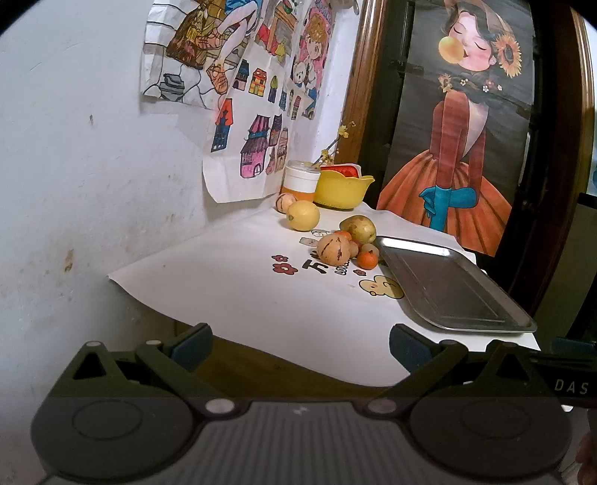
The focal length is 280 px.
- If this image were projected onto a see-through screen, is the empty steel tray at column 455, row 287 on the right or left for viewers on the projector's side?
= right
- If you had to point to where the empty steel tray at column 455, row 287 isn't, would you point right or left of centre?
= left
